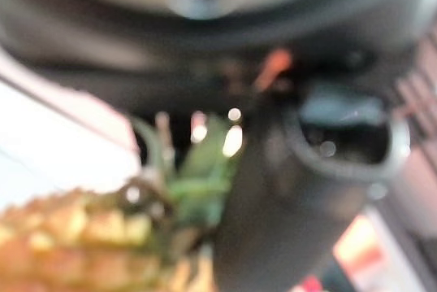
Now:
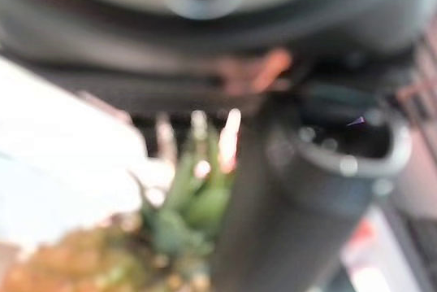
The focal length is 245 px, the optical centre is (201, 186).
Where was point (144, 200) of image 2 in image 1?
moved
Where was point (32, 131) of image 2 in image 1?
[24, 146]
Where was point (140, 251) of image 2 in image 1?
moved
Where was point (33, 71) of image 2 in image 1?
on the gripper
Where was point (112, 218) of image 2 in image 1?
moved
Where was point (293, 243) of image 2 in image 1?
on the gripper
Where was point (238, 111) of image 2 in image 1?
on the gripper
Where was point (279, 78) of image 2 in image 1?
on the gripper
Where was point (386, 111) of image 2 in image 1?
on the gripper
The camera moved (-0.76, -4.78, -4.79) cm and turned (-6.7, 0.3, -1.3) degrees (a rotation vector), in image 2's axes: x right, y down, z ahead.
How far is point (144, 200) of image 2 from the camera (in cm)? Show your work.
Match in image 1: it moved, so can't triangulate
Depth ≈ 15.2 cm
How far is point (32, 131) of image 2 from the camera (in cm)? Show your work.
Match in image 1: (24, 146)
Lens distortion: small
Corrected for the turn = (24, 146) rotated by (6.7, -0.3, 1.3) degrees = (18, 111)
Parallax in y = 111 - 131 = -20 px
Pixels from centre = 111 - 186 = -75 px
Depth = (focal length × move down - pixels from centre × move ahead) / parallax = (245 × (-4.78) - (-75) × (-4.79)) / (-20) = (-1171.1 - 359.25) / (-20) = -1530.35 / (-20) = 76.5 cm
